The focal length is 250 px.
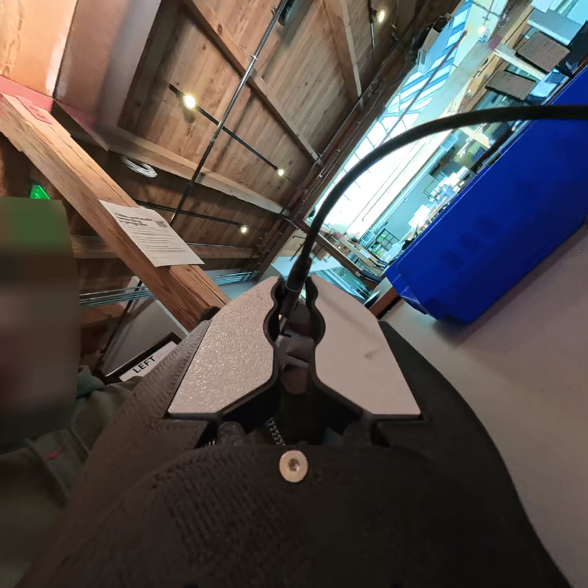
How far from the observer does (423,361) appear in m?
0.078

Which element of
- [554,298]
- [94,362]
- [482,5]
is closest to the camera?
[554,298]

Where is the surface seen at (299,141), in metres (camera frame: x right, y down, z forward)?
(0.085, -2.565, 4.136)

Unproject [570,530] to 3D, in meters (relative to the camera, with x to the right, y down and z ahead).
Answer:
(0.100, 0.086, 0.090)

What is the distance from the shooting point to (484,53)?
15.614 ft

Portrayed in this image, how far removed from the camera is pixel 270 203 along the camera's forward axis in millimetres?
4738

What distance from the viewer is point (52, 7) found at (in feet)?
4.081

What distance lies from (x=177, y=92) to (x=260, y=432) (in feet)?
10.496

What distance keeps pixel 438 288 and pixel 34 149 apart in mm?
1956

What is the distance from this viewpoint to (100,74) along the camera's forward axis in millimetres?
1334

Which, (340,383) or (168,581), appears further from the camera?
(340,383)

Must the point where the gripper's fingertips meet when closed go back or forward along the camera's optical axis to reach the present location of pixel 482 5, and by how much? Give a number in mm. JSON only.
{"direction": "forward", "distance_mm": 4281}

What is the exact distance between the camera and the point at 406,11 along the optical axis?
3934 mm

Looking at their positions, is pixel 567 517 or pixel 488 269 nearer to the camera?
pixel 567 517

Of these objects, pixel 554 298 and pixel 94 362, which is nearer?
pixel 554 298

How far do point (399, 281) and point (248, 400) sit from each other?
45.8 centimetres

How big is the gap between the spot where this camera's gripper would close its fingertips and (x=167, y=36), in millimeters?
3141

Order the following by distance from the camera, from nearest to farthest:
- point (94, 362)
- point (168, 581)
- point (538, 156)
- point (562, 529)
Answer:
point (168, 581) < point (562, 529) < point (538, 156) < point (94, 362)

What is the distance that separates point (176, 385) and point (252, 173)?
15.235ft

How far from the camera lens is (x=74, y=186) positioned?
1.200 meters

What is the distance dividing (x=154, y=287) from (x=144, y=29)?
123.6 cm

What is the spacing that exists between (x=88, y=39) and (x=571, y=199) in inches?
85.32

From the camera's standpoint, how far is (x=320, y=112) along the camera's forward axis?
4.405 metres

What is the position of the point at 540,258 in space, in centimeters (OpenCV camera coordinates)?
(25.4, -3.6, 25.4)

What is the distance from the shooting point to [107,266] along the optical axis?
3.253 meters

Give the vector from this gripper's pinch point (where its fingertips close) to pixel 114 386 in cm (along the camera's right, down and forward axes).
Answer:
(-30.2, 16.3, 27.1)

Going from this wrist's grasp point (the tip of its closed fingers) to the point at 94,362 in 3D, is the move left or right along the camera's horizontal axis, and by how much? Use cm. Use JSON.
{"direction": "left", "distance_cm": 334.5}
